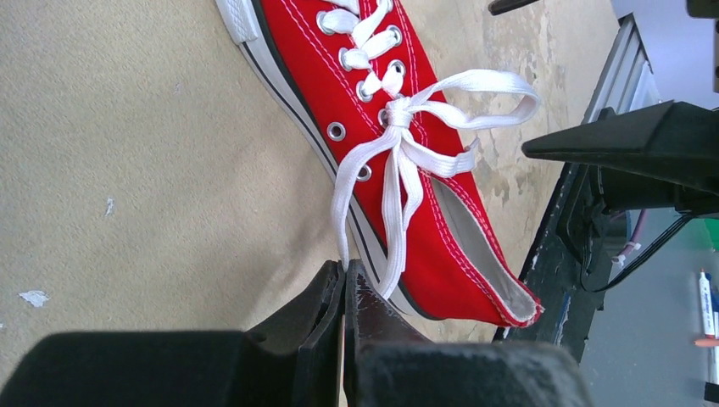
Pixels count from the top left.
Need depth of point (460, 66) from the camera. 27.3 centimetres
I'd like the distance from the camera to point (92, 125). 13.3 centimetres
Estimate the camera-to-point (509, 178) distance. 30.2 centimetres
